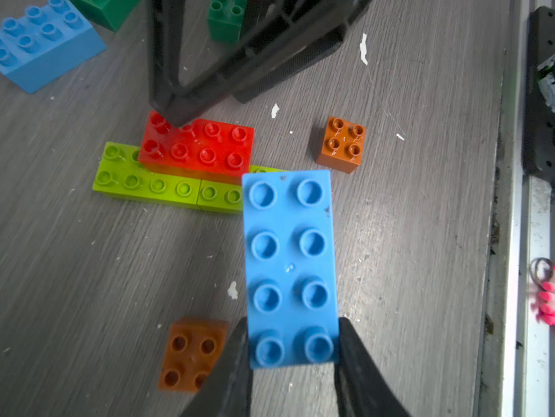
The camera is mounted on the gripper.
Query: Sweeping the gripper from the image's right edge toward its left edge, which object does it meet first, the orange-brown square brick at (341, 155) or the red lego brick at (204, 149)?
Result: the orange-brown square brick
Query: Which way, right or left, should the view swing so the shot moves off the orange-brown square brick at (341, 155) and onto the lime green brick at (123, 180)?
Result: left
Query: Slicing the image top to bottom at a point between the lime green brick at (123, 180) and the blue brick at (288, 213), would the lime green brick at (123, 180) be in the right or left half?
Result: left
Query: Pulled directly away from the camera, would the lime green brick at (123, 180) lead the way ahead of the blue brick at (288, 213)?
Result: yes
